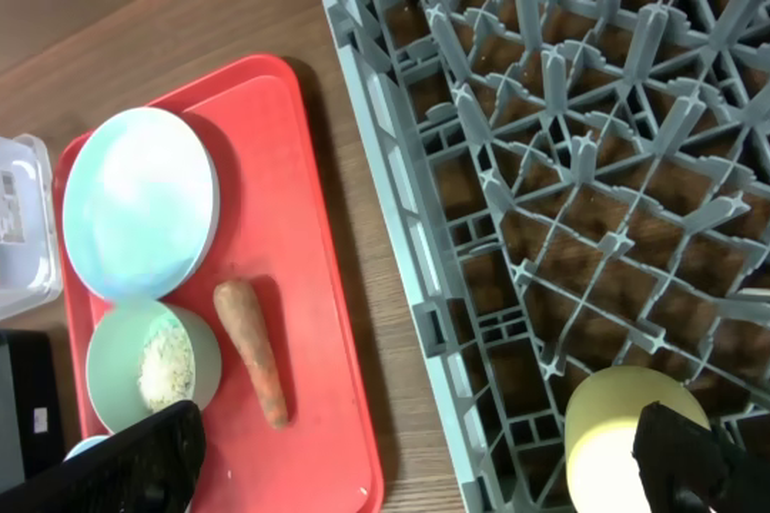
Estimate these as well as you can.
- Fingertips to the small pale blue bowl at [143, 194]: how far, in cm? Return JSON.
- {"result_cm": 44}
